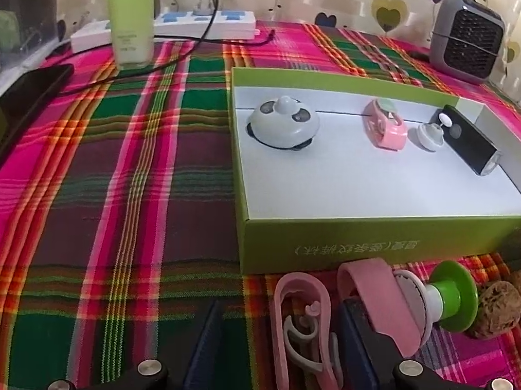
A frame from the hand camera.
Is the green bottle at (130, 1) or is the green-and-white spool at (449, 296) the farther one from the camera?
The green bottle is the farther one.
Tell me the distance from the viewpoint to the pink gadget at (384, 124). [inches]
I'd estimate 8.0 inches.
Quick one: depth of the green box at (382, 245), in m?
About 0.134 metres from the camera.
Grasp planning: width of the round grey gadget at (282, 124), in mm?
That'd be about 42 millimetres.
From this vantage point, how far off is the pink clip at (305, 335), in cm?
It's roughly 11.6 centimetres from the lens.
